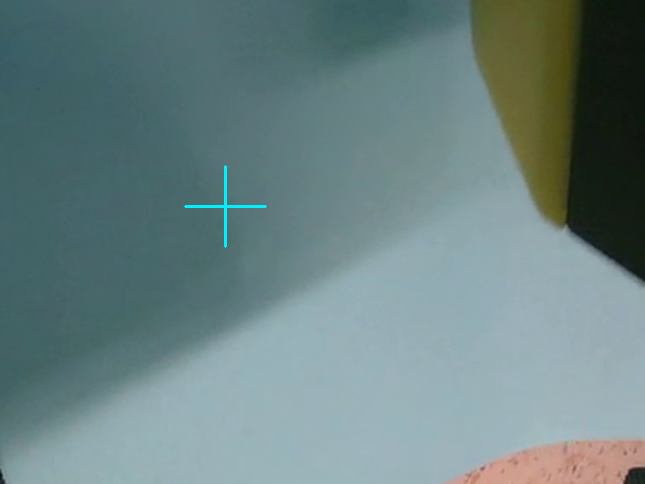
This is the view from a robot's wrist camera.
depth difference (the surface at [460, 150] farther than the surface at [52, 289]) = 4.6 cm.
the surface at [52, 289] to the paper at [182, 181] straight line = 2.4 cm.
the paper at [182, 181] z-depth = 10.0 cm.
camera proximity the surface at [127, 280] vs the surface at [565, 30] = The surface at [565, 30].
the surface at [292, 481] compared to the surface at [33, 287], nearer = The surface at [33, 287].
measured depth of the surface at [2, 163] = 8.3 cm.
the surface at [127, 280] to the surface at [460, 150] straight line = 7.3 cm.
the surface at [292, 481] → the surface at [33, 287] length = 6.5 cm.
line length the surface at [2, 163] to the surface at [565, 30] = 7.0 cm.
